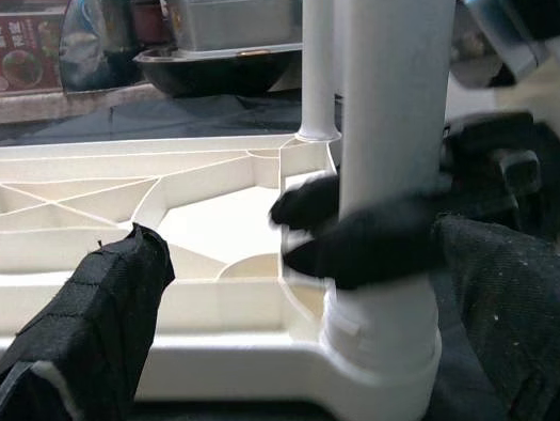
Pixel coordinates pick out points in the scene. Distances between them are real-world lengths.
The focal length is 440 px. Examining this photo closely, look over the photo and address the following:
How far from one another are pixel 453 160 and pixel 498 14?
0.167 feet

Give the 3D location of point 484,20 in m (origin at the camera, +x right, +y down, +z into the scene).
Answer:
(0.070, -0.065, 0.148)

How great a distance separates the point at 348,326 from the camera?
159 mm

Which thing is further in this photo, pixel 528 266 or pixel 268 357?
pixel 268 357

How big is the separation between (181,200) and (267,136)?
125mm

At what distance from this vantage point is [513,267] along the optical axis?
7.7 centimetres

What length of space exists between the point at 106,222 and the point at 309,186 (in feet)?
0.525

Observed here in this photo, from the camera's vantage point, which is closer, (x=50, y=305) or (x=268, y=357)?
(x=50, y=305)

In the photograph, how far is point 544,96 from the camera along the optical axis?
0.524 feet

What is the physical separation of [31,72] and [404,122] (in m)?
1.082

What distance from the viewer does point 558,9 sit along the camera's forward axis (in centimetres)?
13.9

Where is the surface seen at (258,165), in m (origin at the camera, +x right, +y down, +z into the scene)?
(-0.020, -0.042, 0.404)

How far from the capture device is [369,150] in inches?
5.41

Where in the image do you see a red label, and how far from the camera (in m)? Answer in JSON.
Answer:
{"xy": [11, 51], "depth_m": 0.958}

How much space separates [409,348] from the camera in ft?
0.526

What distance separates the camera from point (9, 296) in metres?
0.191

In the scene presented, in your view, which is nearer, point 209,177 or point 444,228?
point 444,228

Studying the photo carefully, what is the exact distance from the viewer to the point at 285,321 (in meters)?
0.200
